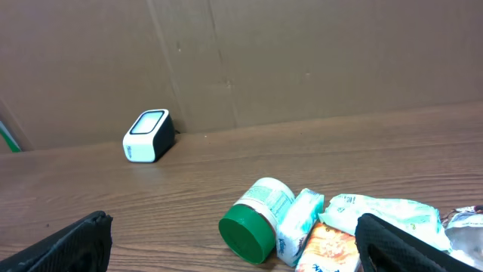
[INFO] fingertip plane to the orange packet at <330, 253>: 105mm.
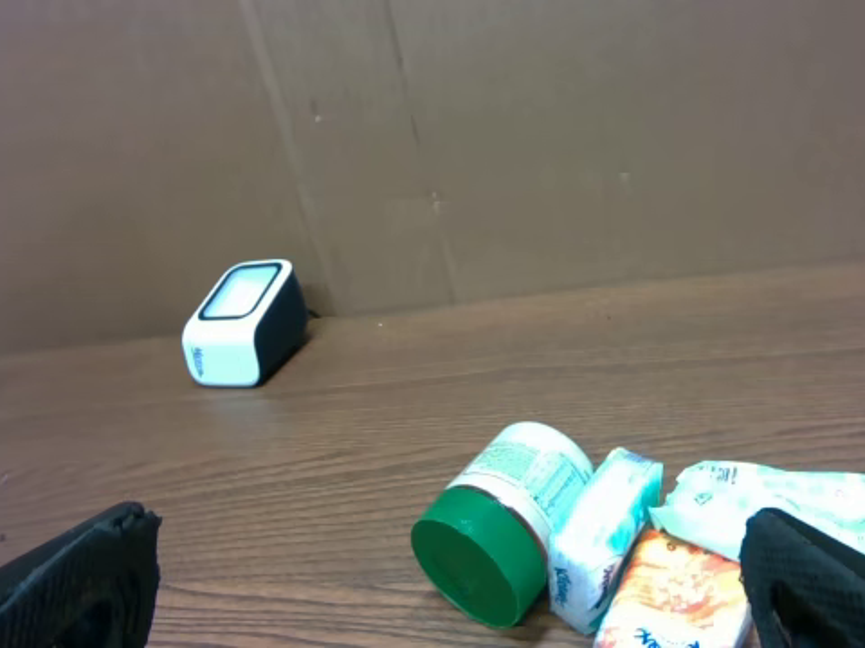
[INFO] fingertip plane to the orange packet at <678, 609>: 103mm.
